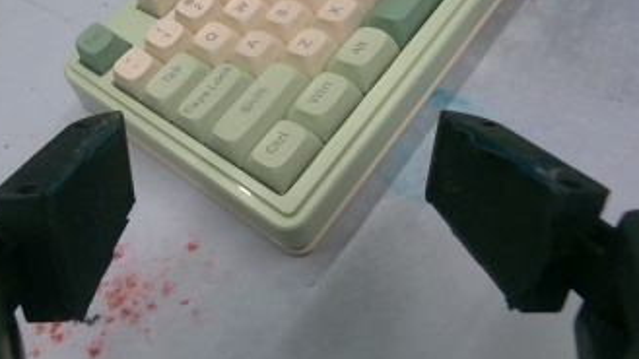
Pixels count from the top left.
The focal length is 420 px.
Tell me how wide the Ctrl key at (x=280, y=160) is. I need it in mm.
About 22mm.
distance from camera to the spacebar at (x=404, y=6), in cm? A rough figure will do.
About 15cm.
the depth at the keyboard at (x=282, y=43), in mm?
About 164mm.
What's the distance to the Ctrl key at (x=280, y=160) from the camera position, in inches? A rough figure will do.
About 5in.
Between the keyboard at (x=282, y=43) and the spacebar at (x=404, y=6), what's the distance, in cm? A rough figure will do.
About 5cm.
